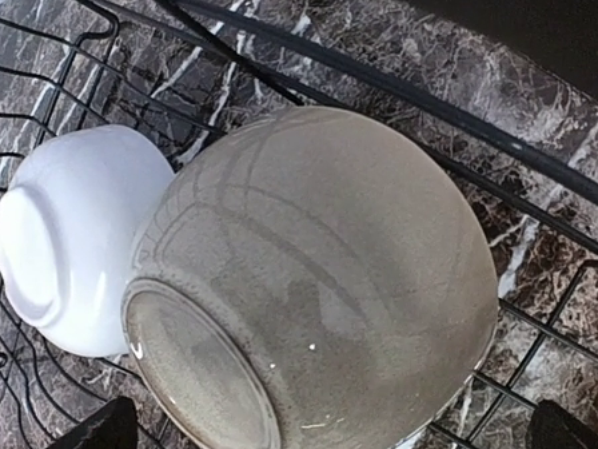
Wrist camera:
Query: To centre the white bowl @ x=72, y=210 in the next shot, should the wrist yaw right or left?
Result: Left.
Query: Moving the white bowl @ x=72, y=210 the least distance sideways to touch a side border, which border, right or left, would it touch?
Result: Left.
